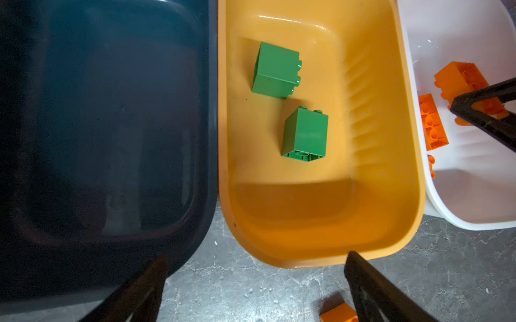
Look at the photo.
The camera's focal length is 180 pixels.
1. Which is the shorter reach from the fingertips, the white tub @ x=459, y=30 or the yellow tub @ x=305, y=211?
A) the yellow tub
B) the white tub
A)
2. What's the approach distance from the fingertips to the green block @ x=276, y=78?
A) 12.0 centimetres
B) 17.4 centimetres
A)
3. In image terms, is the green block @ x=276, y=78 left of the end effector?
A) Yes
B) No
B)
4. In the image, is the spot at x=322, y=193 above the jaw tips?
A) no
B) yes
B)
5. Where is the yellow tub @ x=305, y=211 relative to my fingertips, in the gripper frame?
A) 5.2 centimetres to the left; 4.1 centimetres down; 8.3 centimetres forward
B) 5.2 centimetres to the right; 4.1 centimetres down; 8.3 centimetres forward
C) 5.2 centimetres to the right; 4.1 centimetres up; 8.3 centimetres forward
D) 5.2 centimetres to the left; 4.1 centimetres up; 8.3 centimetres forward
B)
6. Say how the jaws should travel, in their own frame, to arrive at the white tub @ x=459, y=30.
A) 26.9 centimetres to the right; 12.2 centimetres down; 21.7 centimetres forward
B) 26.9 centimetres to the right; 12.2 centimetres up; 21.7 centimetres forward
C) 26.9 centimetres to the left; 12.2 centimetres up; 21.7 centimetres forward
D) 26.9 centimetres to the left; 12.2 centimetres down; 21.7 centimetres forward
B)
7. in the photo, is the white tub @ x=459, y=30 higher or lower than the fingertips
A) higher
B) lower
A)
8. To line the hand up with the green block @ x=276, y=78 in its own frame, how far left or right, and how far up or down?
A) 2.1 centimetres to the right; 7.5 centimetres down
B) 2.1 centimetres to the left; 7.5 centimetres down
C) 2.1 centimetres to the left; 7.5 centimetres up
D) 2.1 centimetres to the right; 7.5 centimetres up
D)
